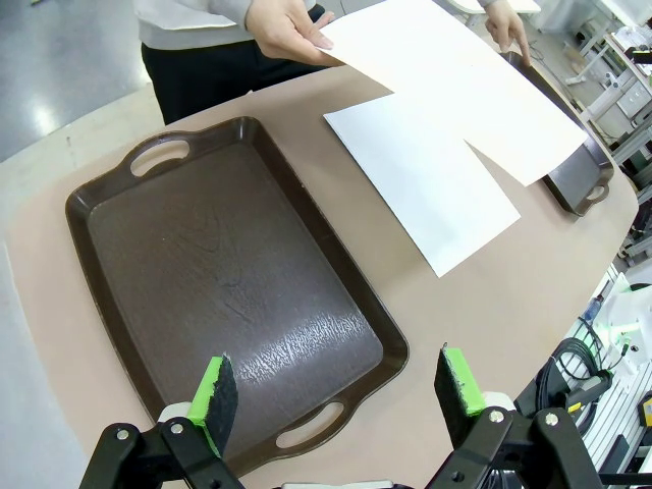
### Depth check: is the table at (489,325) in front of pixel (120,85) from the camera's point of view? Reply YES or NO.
YES

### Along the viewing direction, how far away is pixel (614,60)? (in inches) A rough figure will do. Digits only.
98

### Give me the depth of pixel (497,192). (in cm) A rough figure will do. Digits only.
57

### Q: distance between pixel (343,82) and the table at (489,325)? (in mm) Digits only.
451

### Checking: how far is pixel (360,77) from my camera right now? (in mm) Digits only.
598

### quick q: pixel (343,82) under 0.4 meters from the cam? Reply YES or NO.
NO

